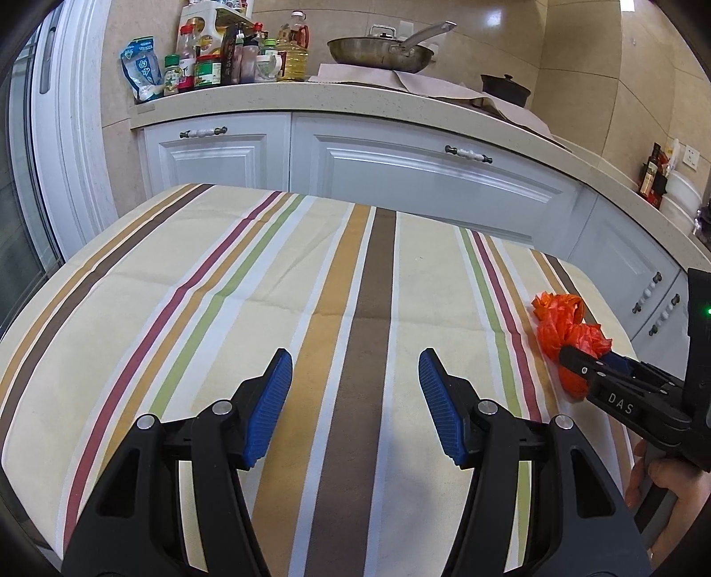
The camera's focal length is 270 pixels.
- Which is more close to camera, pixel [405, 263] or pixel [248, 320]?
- Pixel [248, 320].
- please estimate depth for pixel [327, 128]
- 50.2 centimeters.
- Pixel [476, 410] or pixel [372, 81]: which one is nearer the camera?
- Pixel [476, 410].
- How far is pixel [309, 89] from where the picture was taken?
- 43.2 centimeters.
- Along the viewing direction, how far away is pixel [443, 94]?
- 48.8 centimeters.
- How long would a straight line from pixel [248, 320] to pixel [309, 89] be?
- 47.3 centimeters.
